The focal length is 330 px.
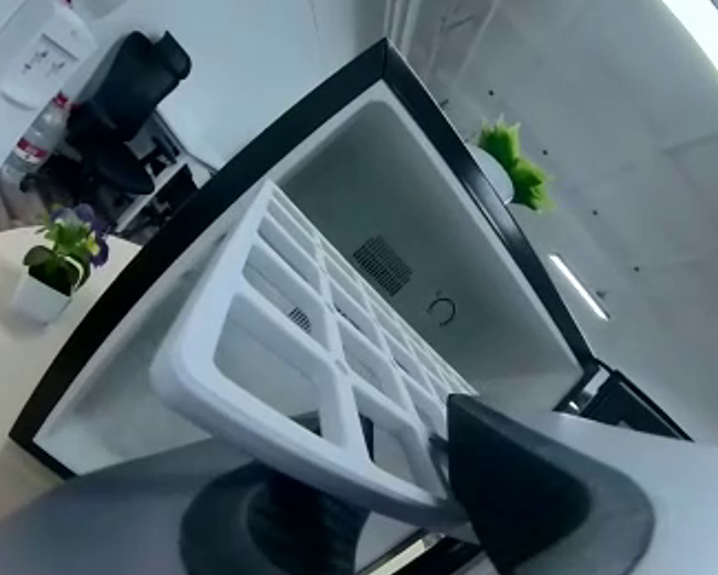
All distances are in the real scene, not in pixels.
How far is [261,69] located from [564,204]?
4211 mm

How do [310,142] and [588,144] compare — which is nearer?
[310,142]

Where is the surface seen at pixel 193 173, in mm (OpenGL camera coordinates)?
(-1211, 786, -2232)

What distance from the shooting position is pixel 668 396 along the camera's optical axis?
3.491 meters

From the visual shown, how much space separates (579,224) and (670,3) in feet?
12.744

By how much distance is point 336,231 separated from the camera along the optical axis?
42.9 centimetres

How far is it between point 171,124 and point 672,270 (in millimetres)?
5298

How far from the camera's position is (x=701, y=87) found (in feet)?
4.639

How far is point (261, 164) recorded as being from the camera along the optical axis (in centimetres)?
20.2

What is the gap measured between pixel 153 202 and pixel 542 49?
3.740 meters

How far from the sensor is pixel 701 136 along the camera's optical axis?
168.9 centimetres

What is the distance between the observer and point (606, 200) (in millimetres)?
3299

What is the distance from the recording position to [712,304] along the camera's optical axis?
2.756m

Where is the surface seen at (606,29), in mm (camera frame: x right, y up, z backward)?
(1942, 2038, -1738)

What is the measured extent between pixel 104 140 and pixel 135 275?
6.772 ft

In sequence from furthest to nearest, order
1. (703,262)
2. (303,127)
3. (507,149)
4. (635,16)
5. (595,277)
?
(595,277), (703,262), (635,16), (507,149), (303,127)

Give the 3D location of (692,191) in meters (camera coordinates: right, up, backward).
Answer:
(3.106, 0.817, -2.124)

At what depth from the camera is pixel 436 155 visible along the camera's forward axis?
0.733 feet

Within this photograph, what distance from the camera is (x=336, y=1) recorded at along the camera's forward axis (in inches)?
90.34

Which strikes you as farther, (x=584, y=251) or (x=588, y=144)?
(x=584, y=251)

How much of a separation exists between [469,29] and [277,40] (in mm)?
2103

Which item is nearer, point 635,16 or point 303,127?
point 303,127

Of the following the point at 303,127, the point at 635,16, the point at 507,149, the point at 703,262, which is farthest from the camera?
the point at 703,262
